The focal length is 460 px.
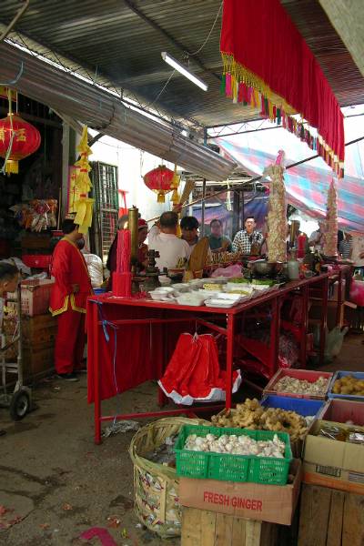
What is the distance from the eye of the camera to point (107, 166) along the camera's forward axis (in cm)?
966

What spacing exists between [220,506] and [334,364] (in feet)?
14.9

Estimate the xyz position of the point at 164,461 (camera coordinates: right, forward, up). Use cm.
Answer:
(-10, 263, -108)

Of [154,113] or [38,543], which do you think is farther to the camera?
[154,113]

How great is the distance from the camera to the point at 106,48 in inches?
265

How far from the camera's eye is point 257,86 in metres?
3.40

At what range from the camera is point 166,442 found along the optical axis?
2863 millimetres

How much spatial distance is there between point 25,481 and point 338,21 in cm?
305

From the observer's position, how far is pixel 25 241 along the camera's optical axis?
795 centimetres

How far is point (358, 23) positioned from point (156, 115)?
28.1 ft

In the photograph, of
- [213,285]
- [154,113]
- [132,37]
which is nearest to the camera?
[213,285]

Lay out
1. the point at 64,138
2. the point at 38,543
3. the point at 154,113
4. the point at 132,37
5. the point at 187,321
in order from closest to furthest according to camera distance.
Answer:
the point at 38,543, the point at 187,321, the point at 132,37, the point at 64,138, the point at 154,113

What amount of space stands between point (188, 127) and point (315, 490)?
986cm

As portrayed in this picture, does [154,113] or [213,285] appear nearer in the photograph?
[213,285]

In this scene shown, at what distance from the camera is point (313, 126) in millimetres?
5285

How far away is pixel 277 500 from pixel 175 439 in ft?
3.47

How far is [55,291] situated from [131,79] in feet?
15.3

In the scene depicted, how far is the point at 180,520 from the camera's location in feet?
7.87

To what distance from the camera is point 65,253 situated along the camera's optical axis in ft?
16.2

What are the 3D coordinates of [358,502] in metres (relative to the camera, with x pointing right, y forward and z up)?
(0.80, 2.07, -1.04)

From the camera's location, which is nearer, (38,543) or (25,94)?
(38,543)

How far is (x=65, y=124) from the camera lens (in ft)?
27.3

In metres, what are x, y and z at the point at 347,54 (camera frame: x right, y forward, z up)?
(2.50, 6.94, 3.31)
